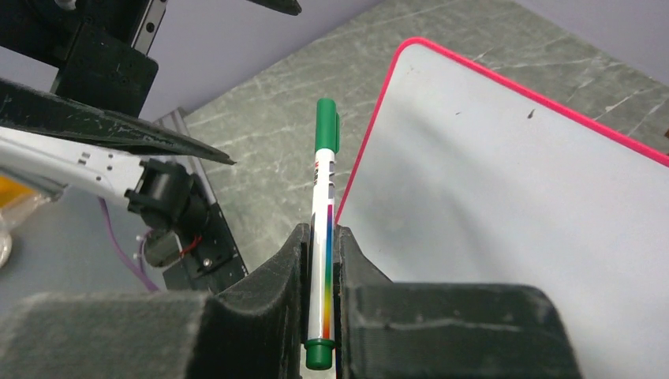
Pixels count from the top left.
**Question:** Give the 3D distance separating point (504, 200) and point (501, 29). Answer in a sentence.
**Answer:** The 3D distance between point (504, 200) and point (501, 29) comes to 515 mm.

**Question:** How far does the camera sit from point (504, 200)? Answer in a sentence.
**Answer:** The estimated depth of point (504, 200) from the camera is 295 mm.

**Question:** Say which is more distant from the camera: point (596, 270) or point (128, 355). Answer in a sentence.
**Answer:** Between point (596, 270) and point (128, 355), the more distant from the lens is point (596, 270).

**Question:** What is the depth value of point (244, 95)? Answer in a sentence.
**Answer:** Point (244, 95) sits 729 mm from the camera.

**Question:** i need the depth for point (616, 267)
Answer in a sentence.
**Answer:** By my estimate, point (616, 267) is 248 mm from the camera.

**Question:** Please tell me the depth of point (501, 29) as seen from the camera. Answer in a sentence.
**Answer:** The camera's distance to point (501, 29) comes out to 661 mm.

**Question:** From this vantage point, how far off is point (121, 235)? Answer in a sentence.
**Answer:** Point (121, 235) has a depth from the camera of 614 mm.

